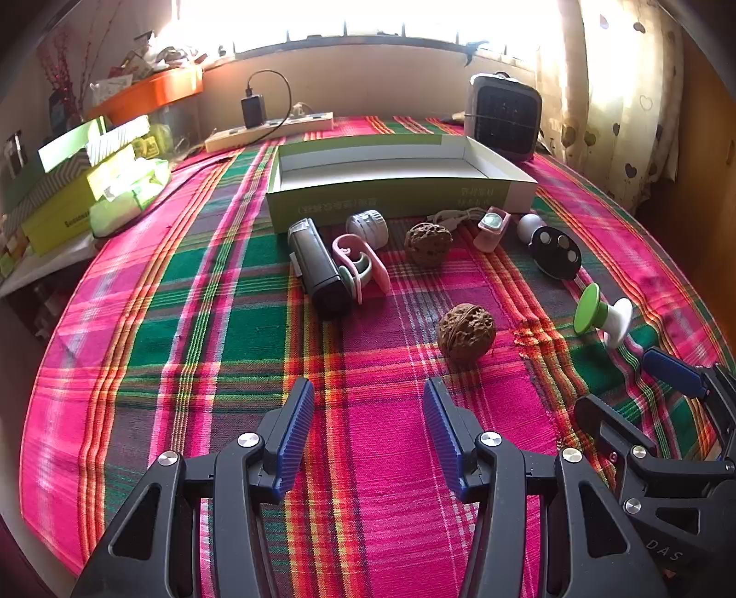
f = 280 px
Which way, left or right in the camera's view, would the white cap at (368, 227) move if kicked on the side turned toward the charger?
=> Right.
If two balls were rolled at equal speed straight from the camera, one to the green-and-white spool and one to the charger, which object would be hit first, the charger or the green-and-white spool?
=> The green-and-white spool.
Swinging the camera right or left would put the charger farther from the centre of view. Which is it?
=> Right.
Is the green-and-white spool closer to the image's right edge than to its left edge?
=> Yes.
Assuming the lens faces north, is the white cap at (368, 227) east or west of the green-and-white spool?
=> West.
